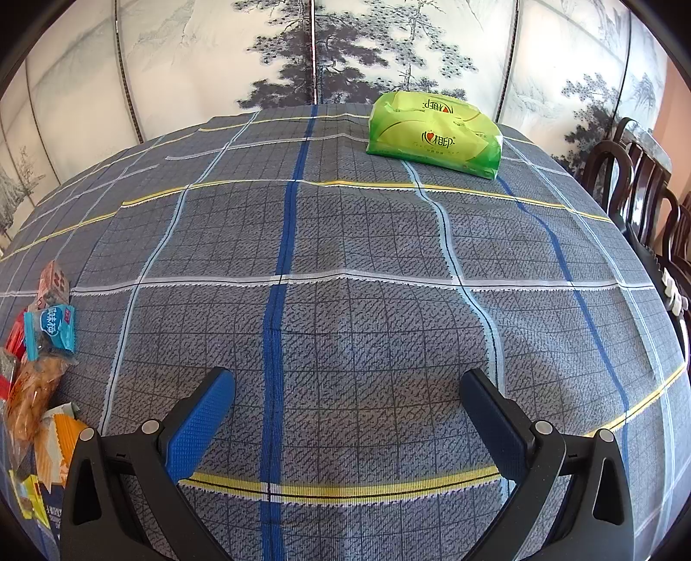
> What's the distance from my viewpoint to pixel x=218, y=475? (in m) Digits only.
0.08
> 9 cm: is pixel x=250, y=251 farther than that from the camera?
Yes.
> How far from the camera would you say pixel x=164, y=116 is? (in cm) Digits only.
44
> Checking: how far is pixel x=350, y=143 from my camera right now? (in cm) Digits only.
26
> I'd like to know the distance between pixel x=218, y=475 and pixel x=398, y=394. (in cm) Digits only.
9
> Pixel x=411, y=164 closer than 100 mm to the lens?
No.
